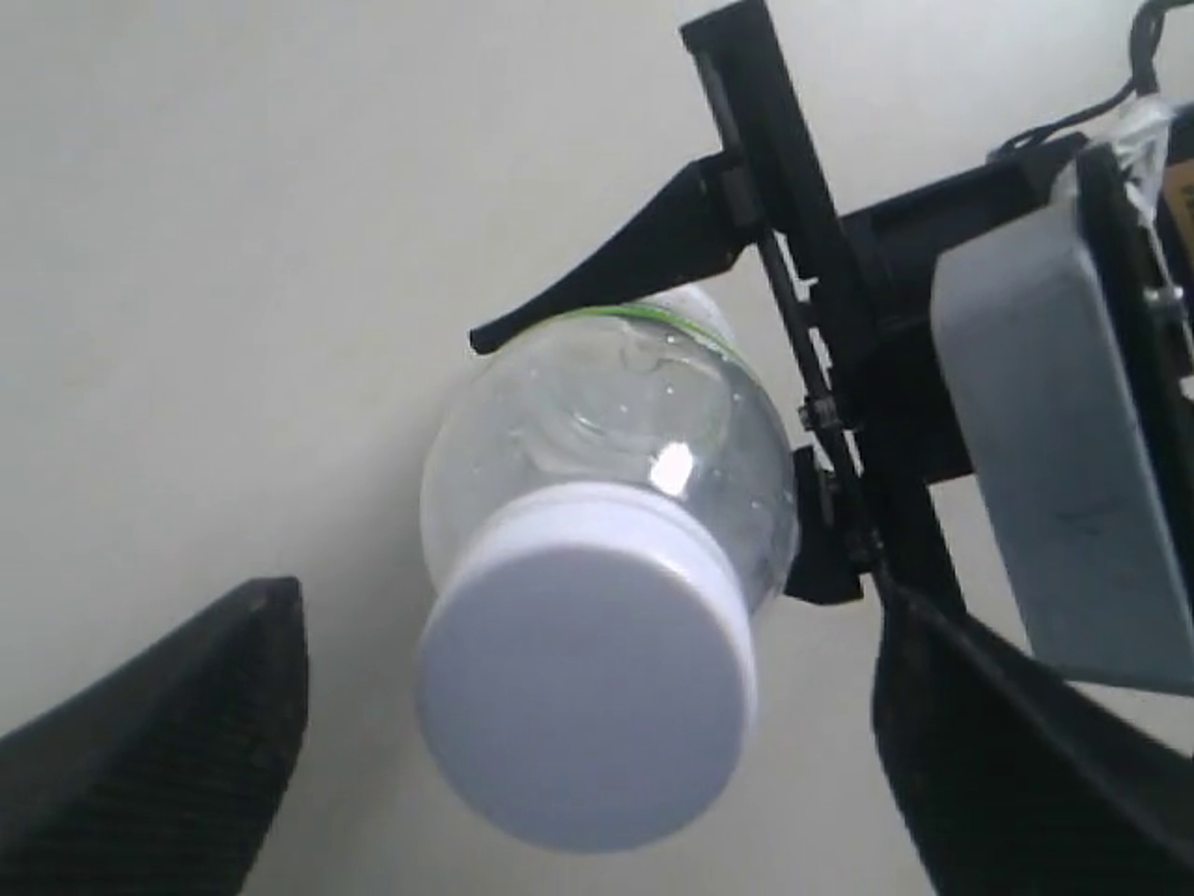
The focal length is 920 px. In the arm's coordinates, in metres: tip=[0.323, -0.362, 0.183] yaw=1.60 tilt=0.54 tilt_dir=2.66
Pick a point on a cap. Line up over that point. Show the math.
Cap: at (588, 700)
Spot straight below the gripper: (606, 651)
Error right in the picture: about -0.005 m
Error up in the picture: about -0.004 m
Picture right, in the arm's axes = (cos(yaw), sin(yaw)) = (cos(1.60), sin(1.60)) = (-0.029, 1.000)
Picture up, in the arm's axes = (-sin(yaw), cos(yaw)) = (-1.000, -0.029)
Move = error right * picture right + error up * picture up = -0.005 * (-0.029, 1.000) + (-0.004) * (-1.000, -0.029) = (0.004, -0.005) m
New position = tip + move = (0.323, -0.362) + (0.004, -0.005) = (0.327, -0.367) m
Length of the move = sqrt(0.004^2 + (-0.005)^2) = 0.006 m
Lined up before the move (within 0.02 m)? 0.006 < 0.02, so yes
